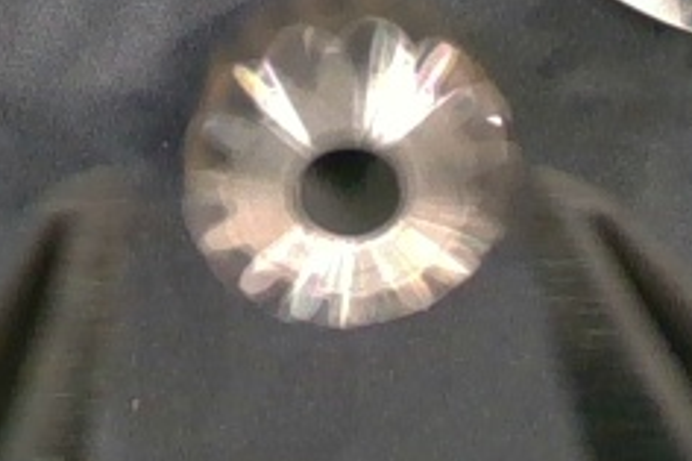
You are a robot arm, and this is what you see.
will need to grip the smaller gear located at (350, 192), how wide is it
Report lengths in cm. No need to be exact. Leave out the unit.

4

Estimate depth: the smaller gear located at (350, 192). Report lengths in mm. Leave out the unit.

115

